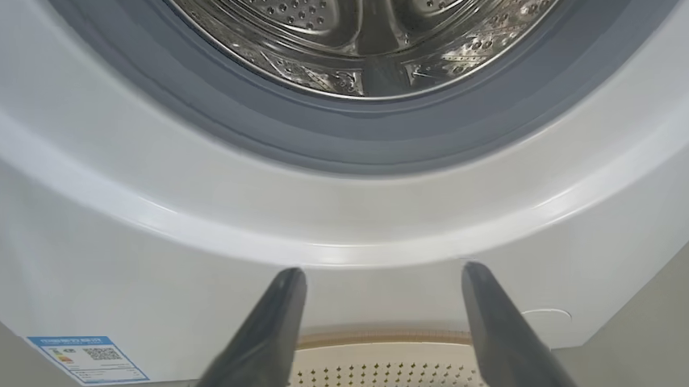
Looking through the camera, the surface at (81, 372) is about 15.9 inches away.
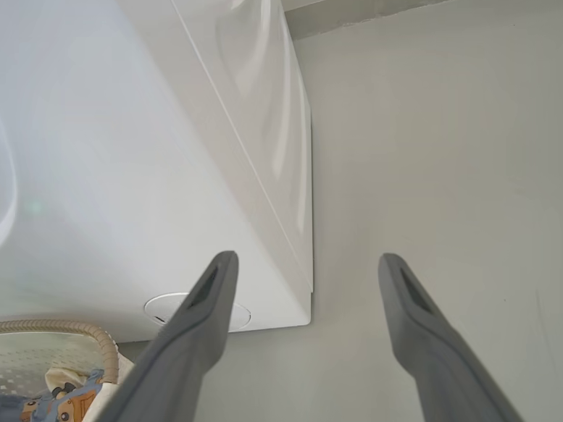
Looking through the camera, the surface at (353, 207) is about 19.2 inches away.
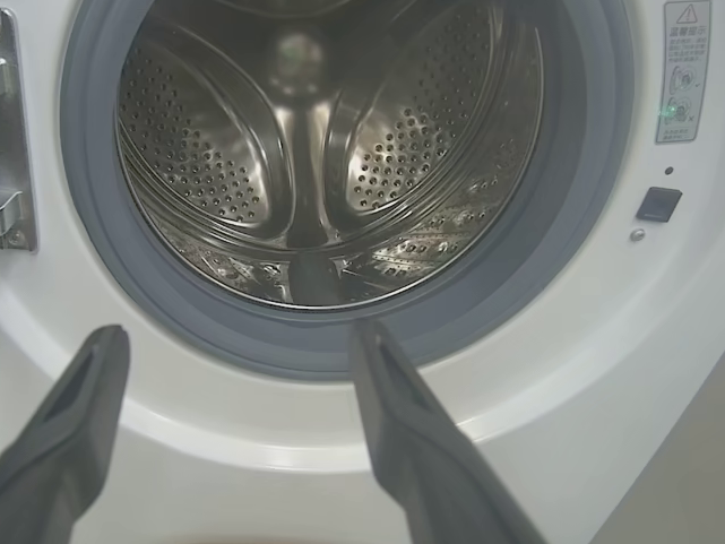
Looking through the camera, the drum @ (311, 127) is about 24.7 inches away.
